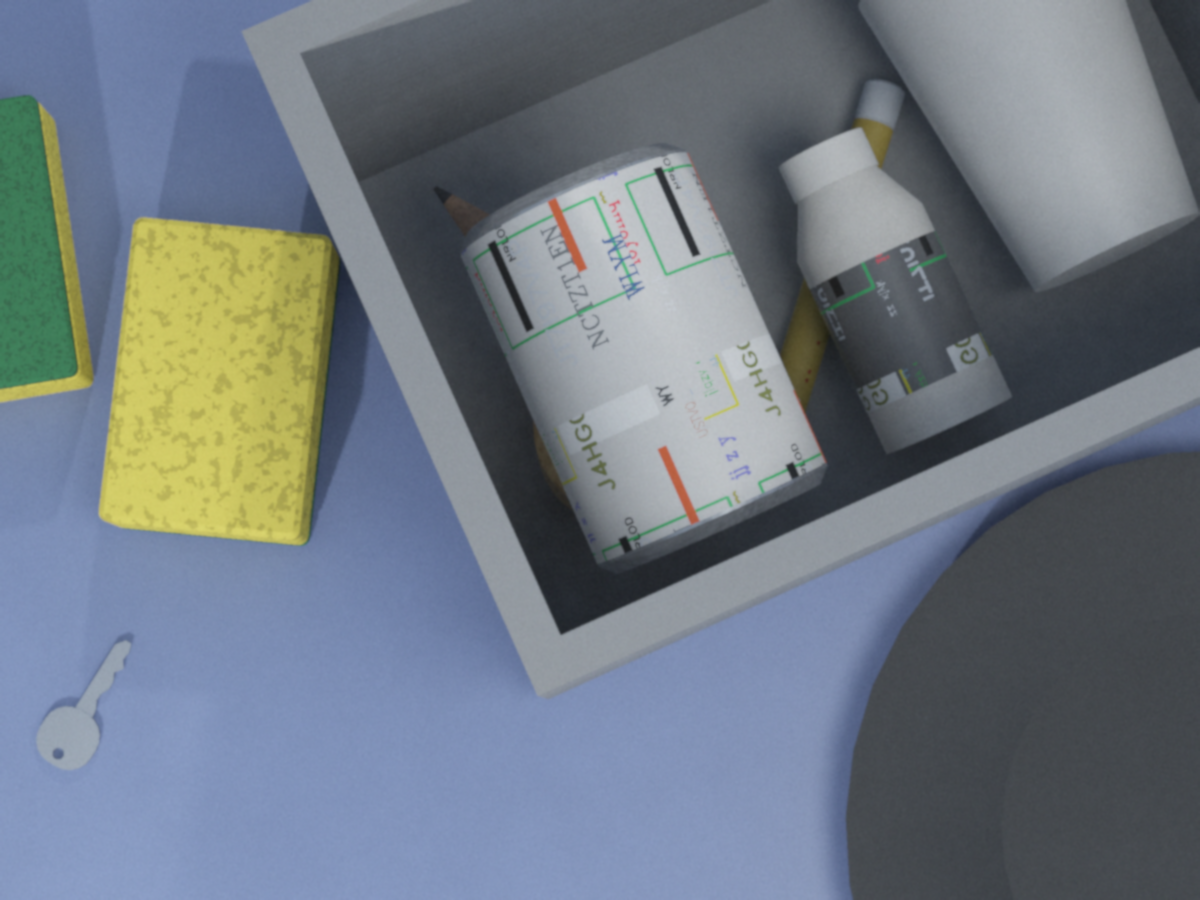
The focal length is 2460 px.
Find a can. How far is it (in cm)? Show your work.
Pixel: (642, 355)
Edges: (562, 177), (719, 530)
Span in the image = √((719 − 562)² + (530 − 177)²) = 386 px
True span ≈ 10.9 cm
Distance = focal length × true span ÷ span in the image = 2460 × 10.9 ÷ 386 = 69.5 cm
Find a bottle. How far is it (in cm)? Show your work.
Pixel: (888, 295)
Edges: (818, 144), (949, 426)
Span in the image = √((949 − 818)² + (426 − 144)²) = 311 px
True span ≈ 10.0 cm
Distance = focal length × true span ÷ span in the image = 2460 × 10.0 ÷ 311 = 79.1 cm
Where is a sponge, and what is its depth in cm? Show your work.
Pixel: (220, 382)
Edges: (203, 536), (237, 227)
Span in the image = √((237 − 203)² + (536 − 227)²) = 311 px
True span ≈ 10.2 cm
Distance = focal length × true span ÷ span in the image = 2460 × 10.2 ÷ 311 = 80.7 cm
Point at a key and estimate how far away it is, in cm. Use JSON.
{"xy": [80, 720], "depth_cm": 82.4}
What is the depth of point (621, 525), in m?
0.703
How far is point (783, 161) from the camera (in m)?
0.845
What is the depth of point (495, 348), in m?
0.837
